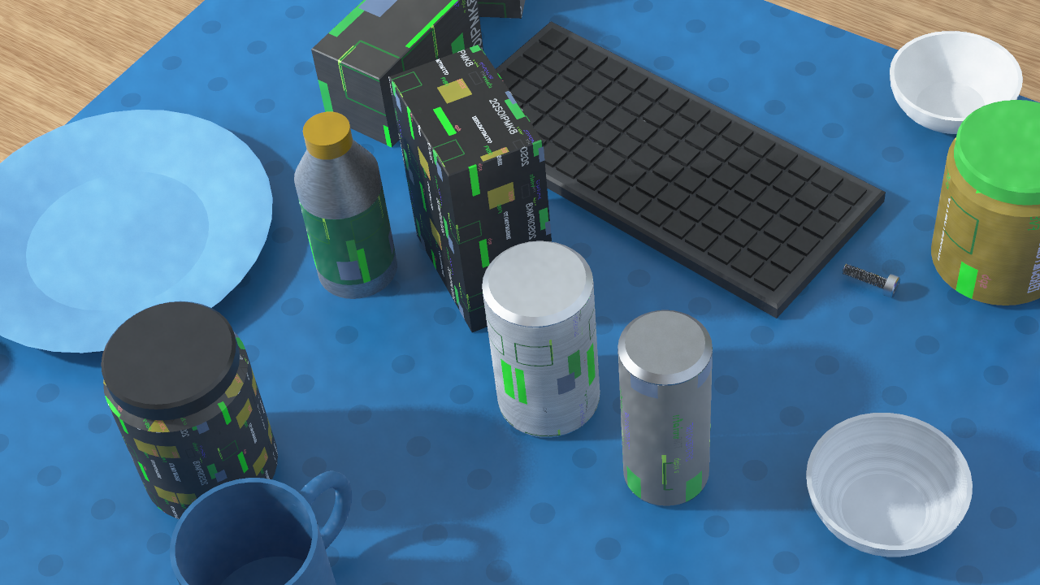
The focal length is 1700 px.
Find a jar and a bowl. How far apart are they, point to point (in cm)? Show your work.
Jar: at (186, 403), depth ≈ 96.8 cm
Bowl: at (889, 483), depth ≈ 103.8 cm
Difference across the image ≈ 41.8 cm
Depth difference = 103.8 − 96.8 = 7.0 cm
Straight-line distance = √(difference across the image² + depth difference²) = √(41.8² + 7.0²) = 42.4 cm
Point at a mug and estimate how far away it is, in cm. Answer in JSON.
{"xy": [258, 534], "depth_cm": 101.6}
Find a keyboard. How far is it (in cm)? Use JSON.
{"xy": [684, 171], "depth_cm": 120.2}
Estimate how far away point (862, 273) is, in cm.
113.5
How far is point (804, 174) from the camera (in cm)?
118.7
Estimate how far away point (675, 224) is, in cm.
116.6
